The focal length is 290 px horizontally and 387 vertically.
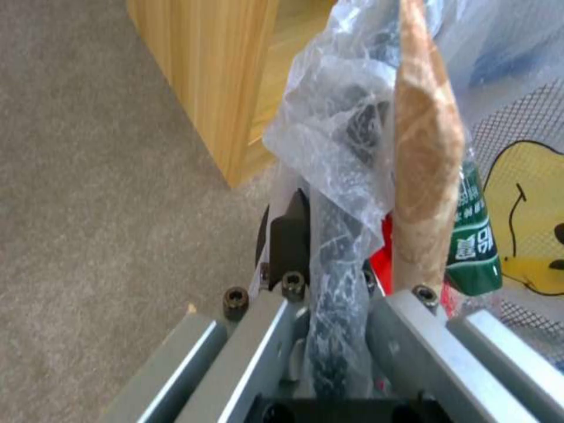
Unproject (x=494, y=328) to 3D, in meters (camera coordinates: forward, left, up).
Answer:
(0.077, -0.058, -0.023)

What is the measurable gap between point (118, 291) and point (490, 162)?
0.450 meters

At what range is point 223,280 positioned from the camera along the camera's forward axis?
0.460 metres

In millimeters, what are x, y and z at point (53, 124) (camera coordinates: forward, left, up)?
(475, 382, 113)

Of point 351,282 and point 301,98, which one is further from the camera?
point 301,98

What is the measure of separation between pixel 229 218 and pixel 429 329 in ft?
1.457

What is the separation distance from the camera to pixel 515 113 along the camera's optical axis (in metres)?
0.177

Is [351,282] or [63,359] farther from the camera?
[63,359]

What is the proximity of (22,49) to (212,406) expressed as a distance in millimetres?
685

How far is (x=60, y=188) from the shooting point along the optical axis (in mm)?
440

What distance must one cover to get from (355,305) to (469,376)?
1.48 inches

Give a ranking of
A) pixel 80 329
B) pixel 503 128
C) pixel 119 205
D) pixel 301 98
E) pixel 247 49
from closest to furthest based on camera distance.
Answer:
pixel 301 98, pixel 503 128, pixel 247 49, pixel 80 329, pixel 119 205

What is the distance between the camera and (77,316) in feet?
1.264

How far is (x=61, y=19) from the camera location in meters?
0.558

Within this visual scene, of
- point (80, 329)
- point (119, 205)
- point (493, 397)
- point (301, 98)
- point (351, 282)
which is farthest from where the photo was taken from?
point (119, 205)

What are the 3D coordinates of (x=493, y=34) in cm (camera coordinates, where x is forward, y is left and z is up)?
(14.3, -10.7, 6.8)

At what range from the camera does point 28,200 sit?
421 mm

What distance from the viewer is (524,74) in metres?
0.158

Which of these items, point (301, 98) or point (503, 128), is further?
point (503, 128)

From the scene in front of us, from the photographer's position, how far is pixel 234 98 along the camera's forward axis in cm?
40.5

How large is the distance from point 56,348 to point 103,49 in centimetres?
42.4

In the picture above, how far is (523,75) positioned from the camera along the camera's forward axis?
0.158 m
